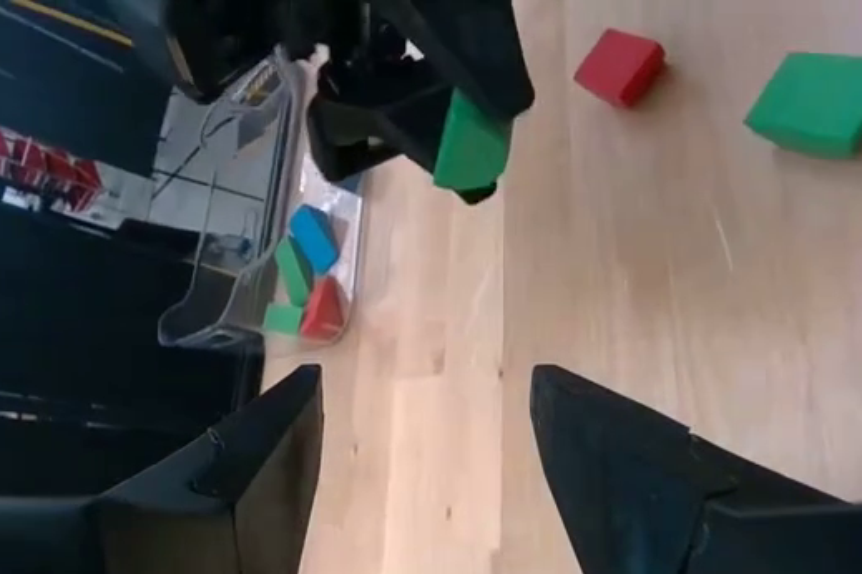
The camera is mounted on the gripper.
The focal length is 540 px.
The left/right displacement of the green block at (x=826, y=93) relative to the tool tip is 6 in to the right.
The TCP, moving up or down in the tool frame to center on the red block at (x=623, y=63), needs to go 3 in up.
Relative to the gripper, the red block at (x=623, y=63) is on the right.
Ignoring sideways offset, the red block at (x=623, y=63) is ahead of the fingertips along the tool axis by 8 in.
